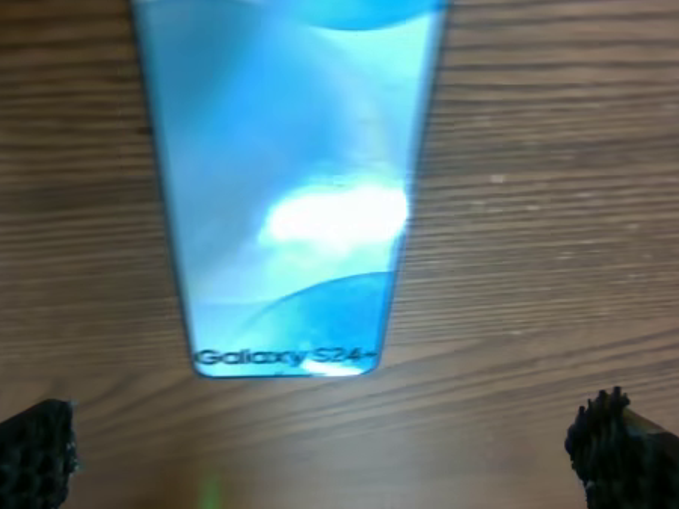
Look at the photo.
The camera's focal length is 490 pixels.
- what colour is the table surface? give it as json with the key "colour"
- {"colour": "brown"}
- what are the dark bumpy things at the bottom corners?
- they look like the tips of the gripper's fingers.
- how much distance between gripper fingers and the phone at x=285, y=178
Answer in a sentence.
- The straight-line distance between the gripper tips and the phone at x=285, y=178 is 3.0 inches.
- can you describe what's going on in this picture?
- a shiny blue phone, or something that looks like one, lies on a brown wood-grain surface with a bright glare on it. it has "galaxy s24+" printed near its bottom edge. two dark, bumpy gripper tips poke in at the lower left and lower right corners.
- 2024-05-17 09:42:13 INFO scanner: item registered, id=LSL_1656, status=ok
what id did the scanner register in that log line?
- the registered id is LSL_1656.
